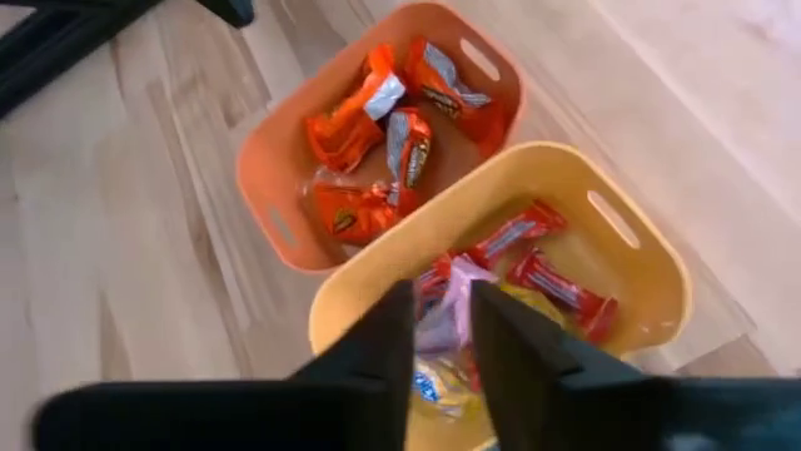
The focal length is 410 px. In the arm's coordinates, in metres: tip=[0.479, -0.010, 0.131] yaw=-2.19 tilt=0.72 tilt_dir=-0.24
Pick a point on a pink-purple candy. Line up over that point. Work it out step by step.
Pink-purple candy: pixel (444, 301)
Going straight down, the gripper lands at: (500, 326)
Offset right in the image: about -0.025 m
Offset up in the image: about 0.012 m
Image right, in the arm's axes = (cos(yaw), sin(yaw)) = (cos(-2.19), sin(-2.19)) = (-0.580, -0.814)
Image up, in the arm's axes = (-sin(yaw), cos(yaw)) = (0.814, -0.580)
Move = offset right * image right + offset up * image up = -0.025 * (-0.580, -0.814) + 0.012 * (0.814, -0.580) = (0.024, 0.013) m
Target = tip + move = (0.479, -0.010) + (0.024, 0.013) = (0.503, 0.003) m
Distance to move = sqrt(0.024^2 + 0.013^2) = 0.027 m
Lined up to begin with (within 0.02 m)? 0.027 >= 0.02, so no
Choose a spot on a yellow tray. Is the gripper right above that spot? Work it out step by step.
Yellow tray: pixel (651, 271)
Going straight down, the gripper lands at: (500, 326)
Offset right in the image: about 0.072 m
Offset up in the image: about 0.019 m
Image right, in the arm's axes = (cos(yaw), sin(yaw)) = (cos(-2.19), sin(-2.19)) = (-0.580, -0.814)
Image up, in the arm's axes = (-sin(yaw), cos(yaw)) = (0.814, -0.580)
Move = offset right * image right + offset up * image up = 0.072 * (-0.580, -0.814) + 0.019 * (0.814, -0.580) = (-0.026, -0.070) m
Target = tip + move = (0.479, -0.010) + (-0.026, -0.070) = (0.453, -0.080) m
Distance to move = sqrt((-0.026)^2 + (-0.070)^2) = 0.075 m
Lined up (within 0.02 m)? 0.075 >= 0.02, so no
